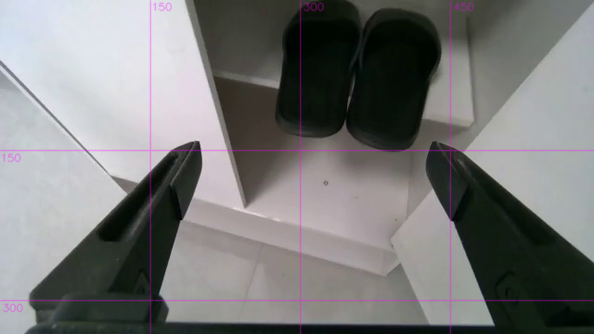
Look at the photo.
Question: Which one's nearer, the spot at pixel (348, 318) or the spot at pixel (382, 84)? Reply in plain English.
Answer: The spot at pixel (382, 84).

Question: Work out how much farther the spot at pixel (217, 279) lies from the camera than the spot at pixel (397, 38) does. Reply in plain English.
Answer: The spot at pixel (217, 279) is 25.2 centimetres farther back.

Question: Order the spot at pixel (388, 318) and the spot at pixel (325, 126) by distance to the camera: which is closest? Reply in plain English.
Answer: The spot at pixel (325, 126) is closest.

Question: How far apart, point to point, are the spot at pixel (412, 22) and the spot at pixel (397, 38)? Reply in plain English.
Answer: About 2.0 centimetres, straight-line.

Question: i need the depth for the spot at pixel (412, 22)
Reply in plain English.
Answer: Approximately 30.0 centimetres.

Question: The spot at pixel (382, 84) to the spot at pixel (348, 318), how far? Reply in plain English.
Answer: They're about 41.7 centimetres apart.

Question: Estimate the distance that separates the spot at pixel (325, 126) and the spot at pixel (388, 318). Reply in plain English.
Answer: I'd say 40.5 centimetres.

